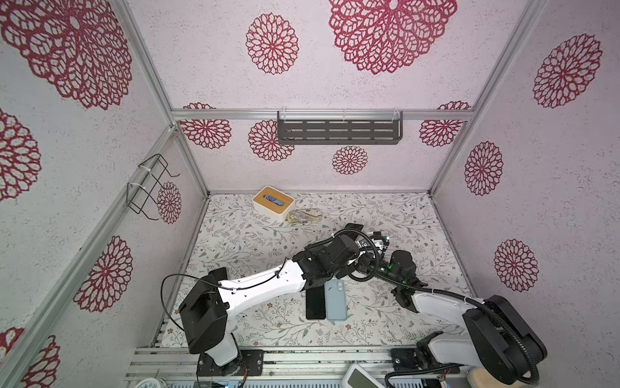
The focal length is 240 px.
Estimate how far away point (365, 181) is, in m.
1.253
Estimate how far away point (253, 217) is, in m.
1.130
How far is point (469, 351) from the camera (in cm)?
51.8
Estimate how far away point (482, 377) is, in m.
0.701
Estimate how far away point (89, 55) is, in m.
0.607
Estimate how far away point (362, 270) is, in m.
0.733
